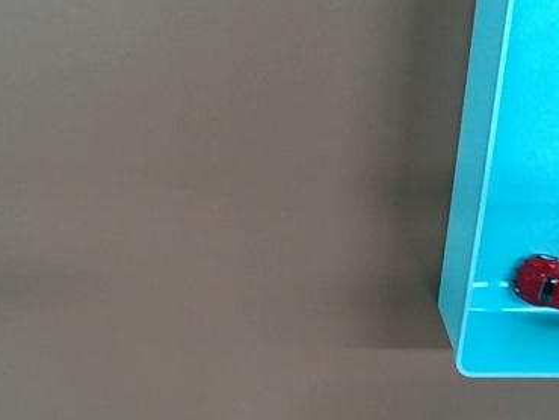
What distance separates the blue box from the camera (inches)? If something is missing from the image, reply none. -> 17.4 inches
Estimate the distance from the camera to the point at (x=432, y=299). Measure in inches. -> 21.4 inches
